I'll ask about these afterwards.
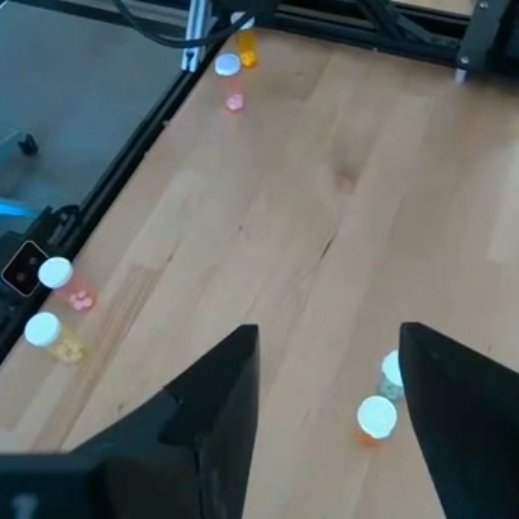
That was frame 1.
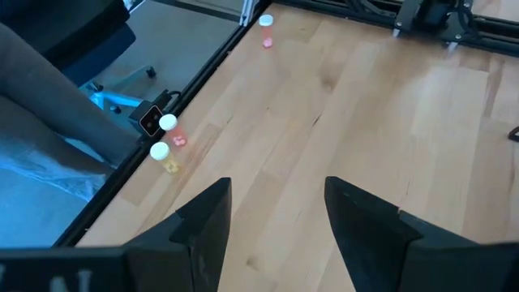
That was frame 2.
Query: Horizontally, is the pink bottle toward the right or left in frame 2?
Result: left
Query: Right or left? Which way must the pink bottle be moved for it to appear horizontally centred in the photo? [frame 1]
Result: right
